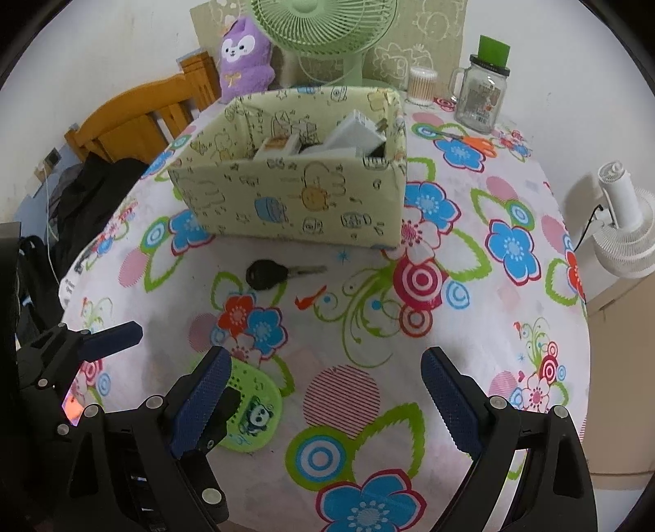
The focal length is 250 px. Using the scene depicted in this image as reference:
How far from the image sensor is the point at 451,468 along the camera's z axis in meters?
0.141

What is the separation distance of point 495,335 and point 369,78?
0.552 metres

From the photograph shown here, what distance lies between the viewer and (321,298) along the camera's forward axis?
0.219 m

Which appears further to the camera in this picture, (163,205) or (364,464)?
(163,205)

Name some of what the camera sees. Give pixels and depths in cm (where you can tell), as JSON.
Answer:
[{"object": "fuzzy purple plush toy", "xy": [245, 61]}, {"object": "matt printed cloth", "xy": [512, 311], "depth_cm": 19.5}, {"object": "glossy clear glass jar", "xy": [481, 98]}, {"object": "varnished wooden chair", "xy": [135, 119]}, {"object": "box", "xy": [294, 200], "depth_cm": 18.6}]

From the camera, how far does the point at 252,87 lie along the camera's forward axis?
1.292 feet

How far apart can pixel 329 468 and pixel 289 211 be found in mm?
208

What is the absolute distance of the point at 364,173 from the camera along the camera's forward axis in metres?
0.153

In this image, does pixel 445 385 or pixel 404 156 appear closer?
pixel 445 385

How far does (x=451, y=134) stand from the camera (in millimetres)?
328

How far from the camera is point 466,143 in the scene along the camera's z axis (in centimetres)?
31.8

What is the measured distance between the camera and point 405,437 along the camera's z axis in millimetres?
160

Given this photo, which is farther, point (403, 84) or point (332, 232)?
point (403, 84)

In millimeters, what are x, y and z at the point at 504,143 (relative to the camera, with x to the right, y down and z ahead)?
(327, -251, 324)

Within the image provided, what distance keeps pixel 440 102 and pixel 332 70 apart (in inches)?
9.69

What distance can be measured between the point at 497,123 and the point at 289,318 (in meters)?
0.553

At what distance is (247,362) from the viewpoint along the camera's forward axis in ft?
0.645

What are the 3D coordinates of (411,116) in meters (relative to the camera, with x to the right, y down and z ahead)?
(0.150, -0.286, 0.357)
